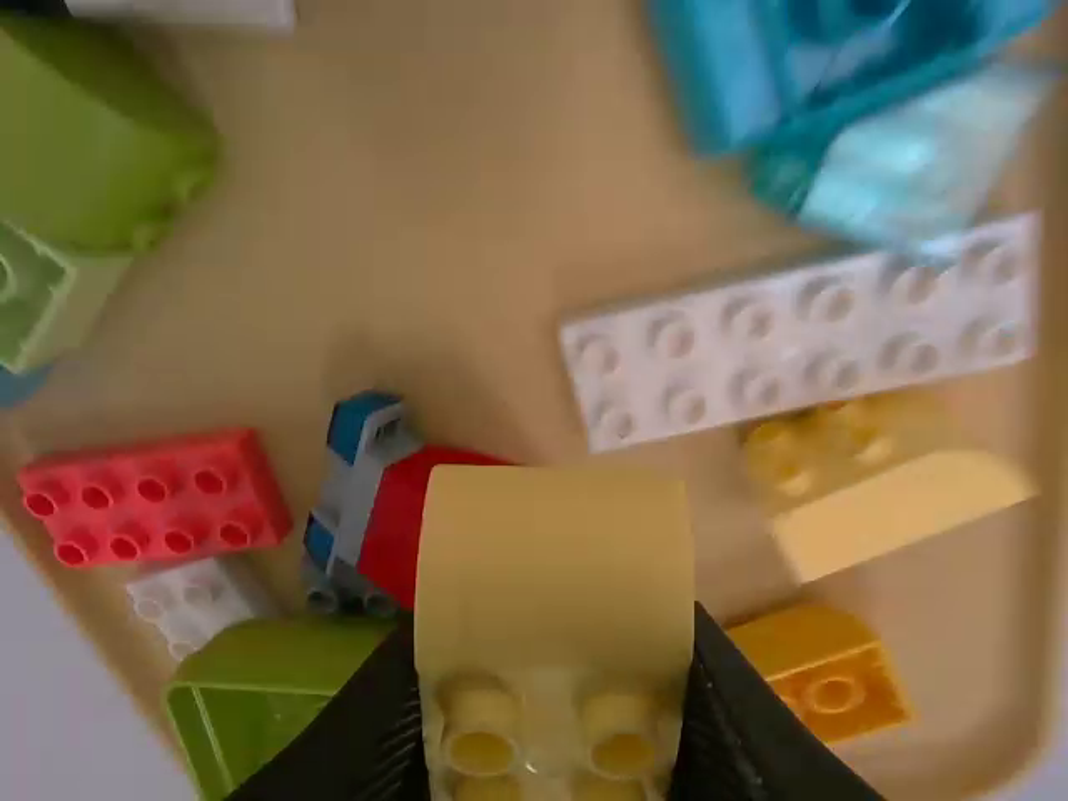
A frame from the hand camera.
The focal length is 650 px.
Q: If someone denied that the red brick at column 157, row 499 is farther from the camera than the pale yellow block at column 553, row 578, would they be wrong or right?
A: wrong
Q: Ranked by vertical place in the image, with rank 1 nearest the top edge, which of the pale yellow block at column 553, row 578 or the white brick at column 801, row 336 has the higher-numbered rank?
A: the pale yellow block
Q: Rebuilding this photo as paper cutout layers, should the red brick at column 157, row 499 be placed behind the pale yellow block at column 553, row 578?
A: yes
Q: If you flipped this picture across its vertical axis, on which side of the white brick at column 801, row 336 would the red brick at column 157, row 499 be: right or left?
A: right
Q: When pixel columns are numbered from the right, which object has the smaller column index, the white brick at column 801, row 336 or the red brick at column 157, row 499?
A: the white brick
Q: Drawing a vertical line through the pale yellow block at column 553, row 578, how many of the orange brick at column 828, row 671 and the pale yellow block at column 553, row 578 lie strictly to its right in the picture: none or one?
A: one
